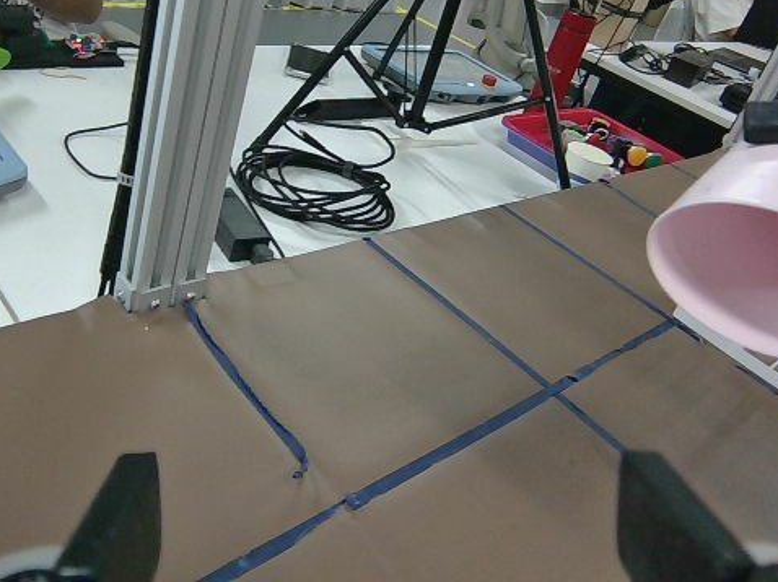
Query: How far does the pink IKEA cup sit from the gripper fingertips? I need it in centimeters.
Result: 25.6
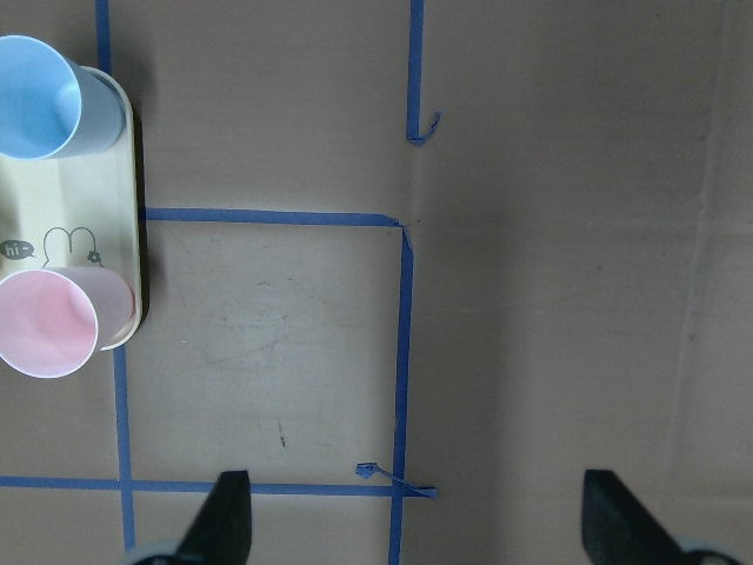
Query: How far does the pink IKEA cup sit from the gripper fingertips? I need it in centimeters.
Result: 39.1
